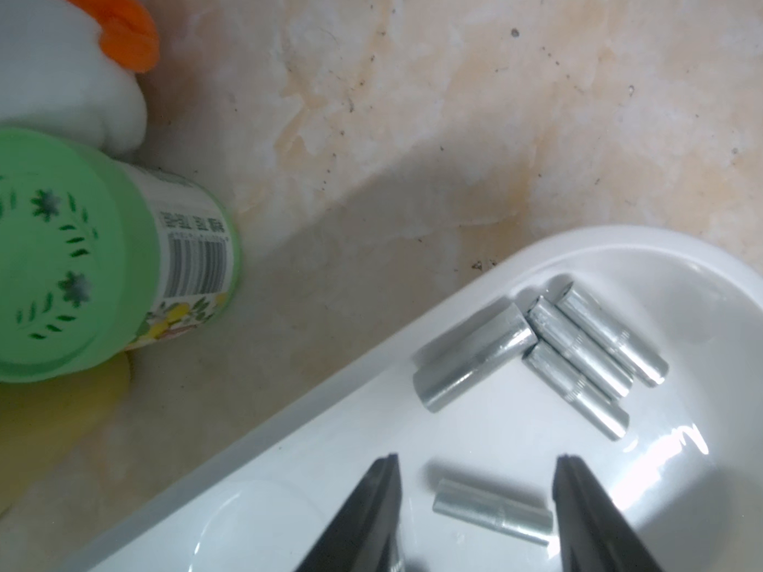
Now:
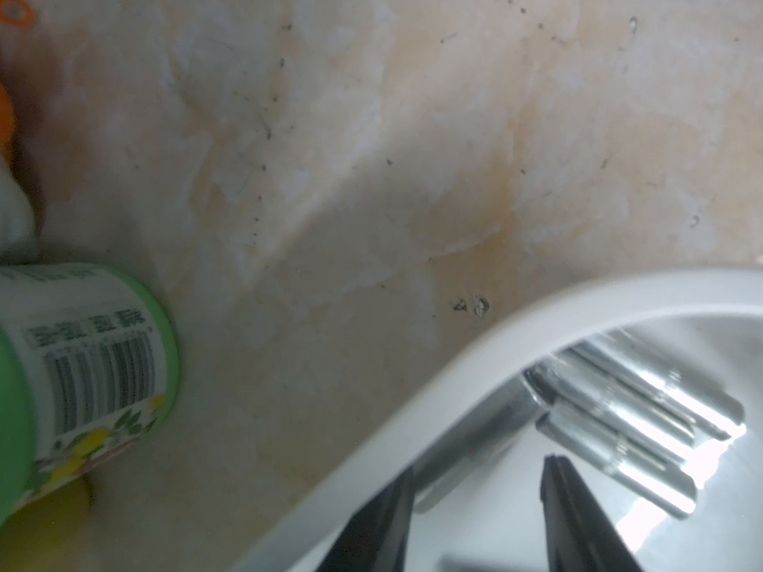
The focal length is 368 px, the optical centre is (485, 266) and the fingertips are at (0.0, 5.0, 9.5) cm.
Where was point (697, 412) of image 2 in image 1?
[637, 363]
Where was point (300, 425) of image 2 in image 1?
[331, 339]
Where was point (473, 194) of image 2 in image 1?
[501, 184]
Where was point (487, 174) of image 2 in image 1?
[513, 171]
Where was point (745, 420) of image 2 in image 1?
[668, 375]
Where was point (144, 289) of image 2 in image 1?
[222, 207]
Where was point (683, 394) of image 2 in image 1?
[629, 349]
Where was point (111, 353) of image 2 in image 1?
[204, 248]
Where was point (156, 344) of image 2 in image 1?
[229, 251]
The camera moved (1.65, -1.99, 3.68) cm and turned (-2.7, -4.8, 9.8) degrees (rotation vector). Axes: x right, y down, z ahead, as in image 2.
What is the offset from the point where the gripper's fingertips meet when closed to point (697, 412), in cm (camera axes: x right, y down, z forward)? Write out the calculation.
Match in image 1: (637, 363)
Lens distortion: small
With the camera's turn undone = (637, 363) rotated by (2.7, 4.8, -9.8) degrees = (686, 318)
Disparity in y = 318 − 412 = -94 px
Pixels from centre = 318 − 266 = 52 px
Depth = (focal length × move down − pixels from centre × move ahead) / disparity = (368 × (-1.99) − 52 × 3.68) / (-94) = (-732.32 − 191.36) / (-94) = -923.68 / (-94) = 9.8 cm
Right of the camera ≈ 5.7 cm
Down from the camera ≈ 3.7 cm
From the fingertips = (right, down, depth) − fingertips = (5.7, 3.7, 9.8) − (0.0, 5.0, 9.5) = (5.7, -1.3, 0.3) cm
Is that point where the fingertips would close? no
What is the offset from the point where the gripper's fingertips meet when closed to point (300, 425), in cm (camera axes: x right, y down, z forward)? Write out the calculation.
Match in image 1: (331, 339)
Lens distortion: small
With the camera's turn undone = (331, 339) rotated by (2.7, 4.8, -9.8) degrees = (380, 341)
Disparity in y = 341 − 425 = -84 px
Pixels from centre = 341 − 266 = 75 px
Depth = (focal length × move down − pixels from centre × move ahead) / disparity = (368 × (-1.99) − 75 × 3.68) / (-84) = (-732.32 − 276) / (-84) = -1008.32 / (-84) = 12.0 cm
Right of the camera ≈ -6.0 cm
Down from the camera ≈ 4.8 cm
From the fingertips = (right, down, depth) − fingertips = (-6.0, 4.8, 12.0) − (0.0, 5.0, 9.5) = (-6.0, -0.2, 2.5) cm
Is that point where the fingertips would close? no
